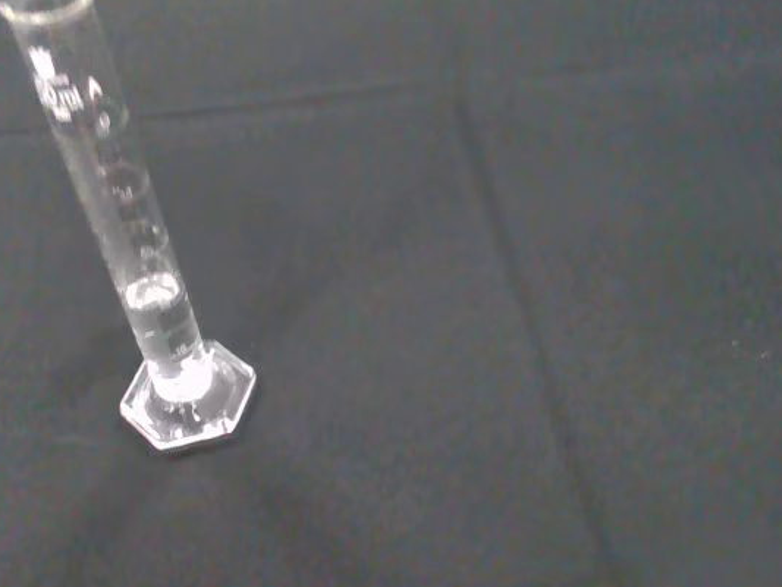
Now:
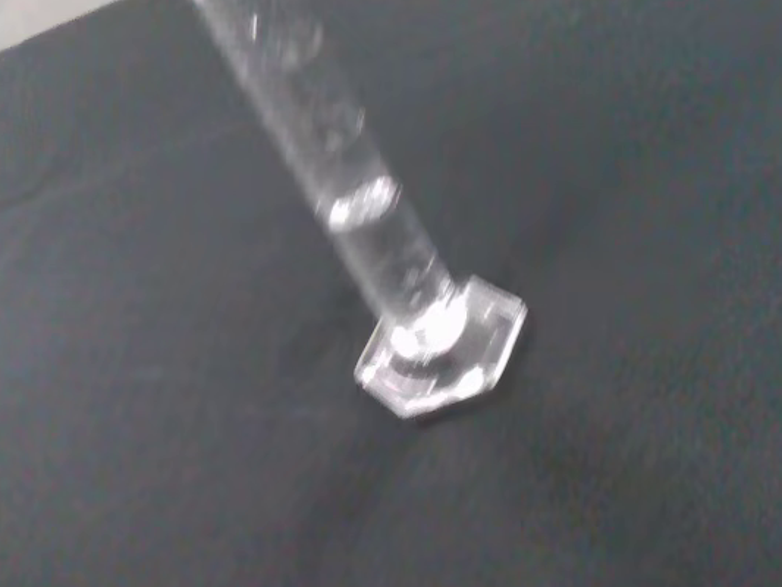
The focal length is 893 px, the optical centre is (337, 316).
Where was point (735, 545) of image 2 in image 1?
[380, 564]
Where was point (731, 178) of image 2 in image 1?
[412, 287]
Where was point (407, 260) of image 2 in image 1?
[177, 332]
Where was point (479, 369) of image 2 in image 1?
[220, 416]
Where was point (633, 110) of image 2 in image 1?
[352, 213]
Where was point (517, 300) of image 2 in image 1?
[250, 367]
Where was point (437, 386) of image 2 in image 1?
[187, 427]
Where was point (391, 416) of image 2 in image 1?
[148, 448]
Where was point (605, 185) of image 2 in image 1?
[326, 274]
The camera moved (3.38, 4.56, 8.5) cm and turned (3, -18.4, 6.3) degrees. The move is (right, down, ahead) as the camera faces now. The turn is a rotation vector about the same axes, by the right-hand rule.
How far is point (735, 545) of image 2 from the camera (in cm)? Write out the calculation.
Match in image 1: (380, 564)
Lens distortion: small
With the camera's turn undone = (380, 564) rotated by (-3, 18.4, -6.3) degrees = (719, 613)
Disparity in y = 613 - 545 = 68 px
Pixels from centre = 613 - 316 = 297 px
Depth = (focal length * move down - pixels from centre * move ahead) / disparity = (893 * 4.56 - 297 * 8.5) / 68 = (4072.08 - 2524.5) / 68 = 1547.58 / 68 = 22.8 cm
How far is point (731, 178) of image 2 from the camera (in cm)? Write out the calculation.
Match in image 1: (412, 287)
Lens distortion: small
With the camera's turn undone = (412, 287) rotated by (-3, 18.4, -6.3) degrees = (718, 308)
Disparity in y = 308 - 178 = 130 px
Pixels from centre = 308 - 316 = -8 px
Depth = (focal length * move down - pixels from centre * move ahead) / disparity = (893 * 4.56 - (-8) * 8.5) / 130 = (4072.08 - (-68)) / 130 = 4140.08 / 130 = 31.8 cm
